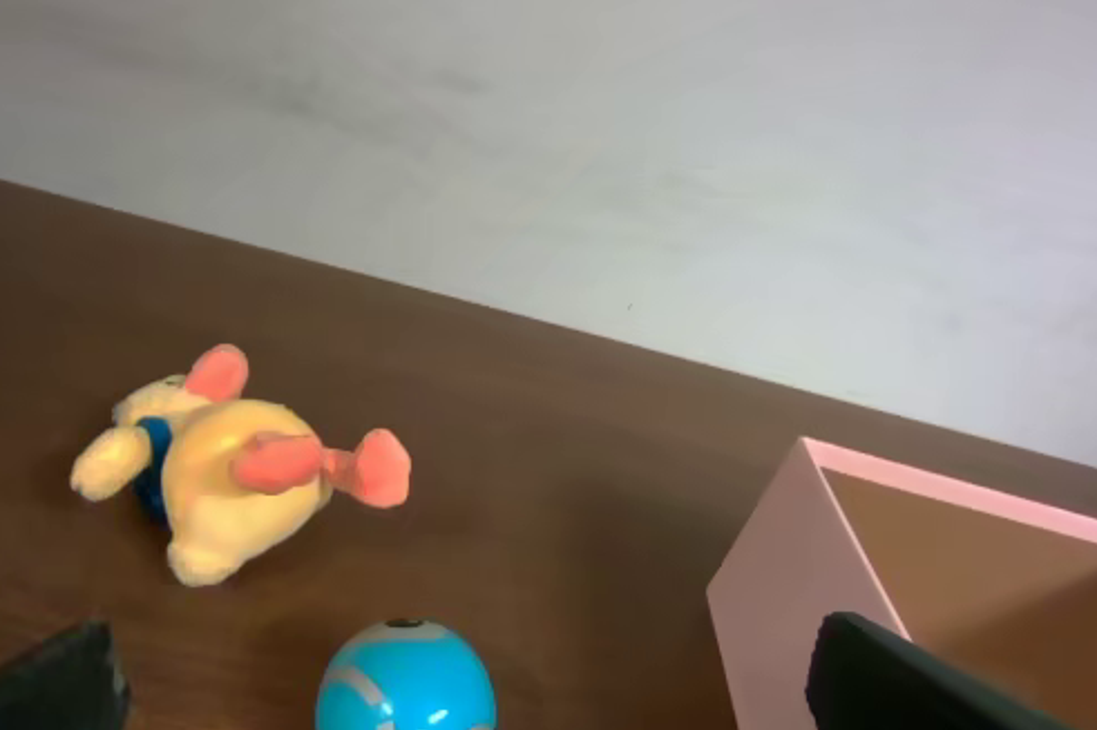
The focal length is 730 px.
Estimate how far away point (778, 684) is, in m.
0.292
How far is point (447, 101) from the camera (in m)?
0.539
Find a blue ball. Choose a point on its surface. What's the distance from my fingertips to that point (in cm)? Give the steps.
Where the fingertips would meet: pixel (468, 655), depth ≈ 9.5 cm
Blue ball: pixel (405, 695), depth ≈ 21.6 cm
Ahead = object depth - fingertip depth = 21.6 - 9.5 = 12.1 cm
Right of the fingertips ≈ -2.0 cm
Down from the fingertips ≈ 5.5 cm
Total distance = √(ahead² + right² + down²) = √(12.1² + (-2.0)² + 5.5²) = 13.4 cm
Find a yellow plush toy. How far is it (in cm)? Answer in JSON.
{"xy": [235, 474], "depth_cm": 25.5}
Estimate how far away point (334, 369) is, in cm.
46.8
